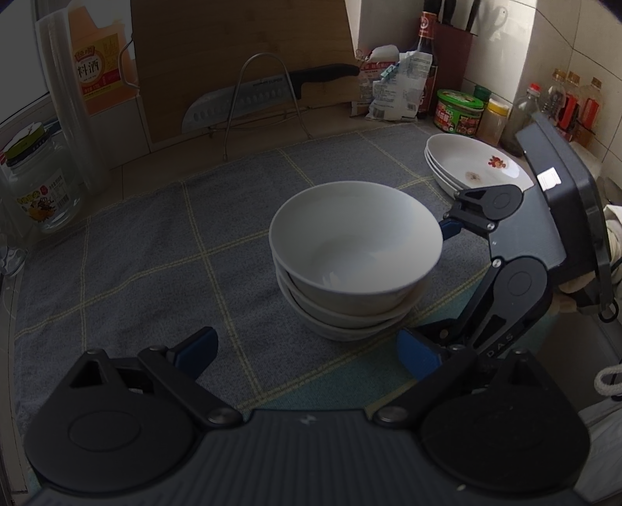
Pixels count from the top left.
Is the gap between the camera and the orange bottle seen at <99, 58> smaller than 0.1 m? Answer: No.
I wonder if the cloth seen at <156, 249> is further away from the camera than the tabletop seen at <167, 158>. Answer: No.
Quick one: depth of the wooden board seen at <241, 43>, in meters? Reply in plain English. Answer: It's 0.327 m away.
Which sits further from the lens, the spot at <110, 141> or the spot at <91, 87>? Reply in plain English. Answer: The spot at <110, 141> sits farther back.
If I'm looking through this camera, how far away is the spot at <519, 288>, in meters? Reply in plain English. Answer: I'd estimate 0.146 m.
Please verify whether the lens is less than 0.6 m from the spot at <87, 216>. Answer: Yes.
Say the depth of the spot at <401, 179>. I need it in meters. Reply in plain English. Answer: 0.379 m.
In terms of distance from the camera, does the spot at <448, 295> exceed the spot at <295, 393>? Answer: Yes.
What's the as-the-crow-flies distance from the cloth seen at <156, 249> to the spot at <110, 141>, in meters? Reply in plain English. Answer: ~0.264 m
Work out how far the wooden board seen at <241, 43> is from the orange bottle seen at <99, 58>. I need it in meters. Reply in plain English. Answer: Best guess: 0.225 m.
